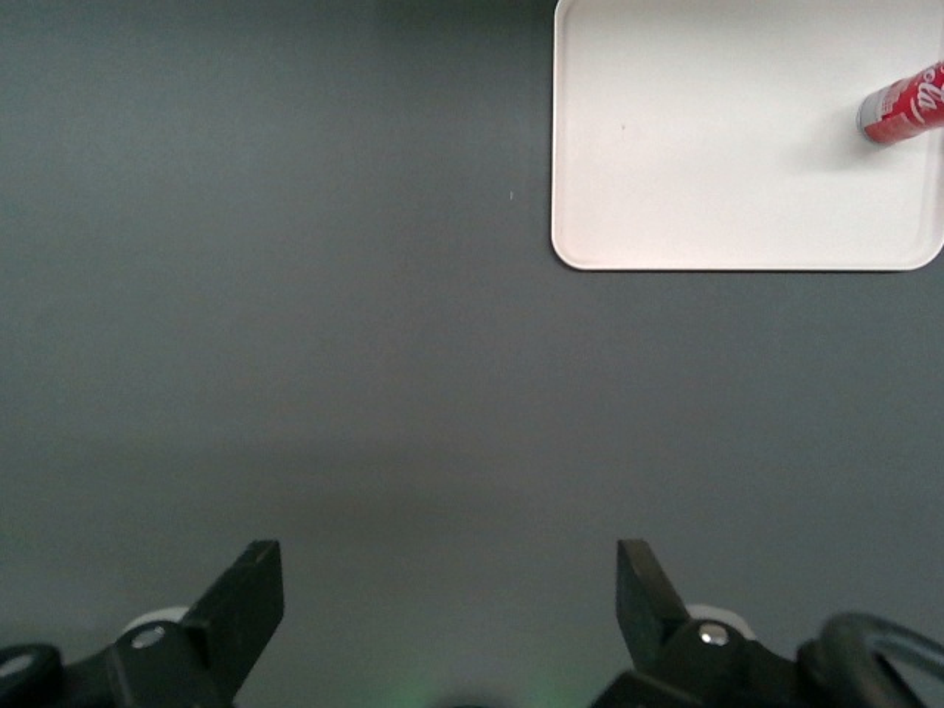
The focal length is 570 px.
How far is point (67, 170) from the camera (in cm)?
55.6
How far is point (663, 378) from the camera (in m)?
0.572
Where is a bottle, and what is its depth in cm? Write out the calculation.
Position in the image: (903, 106)
Edges: (896, 83), (919, 133)
Size in pixels = sqrt((919 - 896)**2 + (133 - 83)**2) = 55 px
Real size ~ 4.8 cm
Depth = focal length * real size / size in pixels = 570 * 4.8 / 55 = 49.7 cm
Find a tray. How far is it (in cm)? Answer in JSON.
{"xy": [710, 161], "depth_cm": 53.4}
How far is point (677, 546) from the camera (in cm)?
60.0
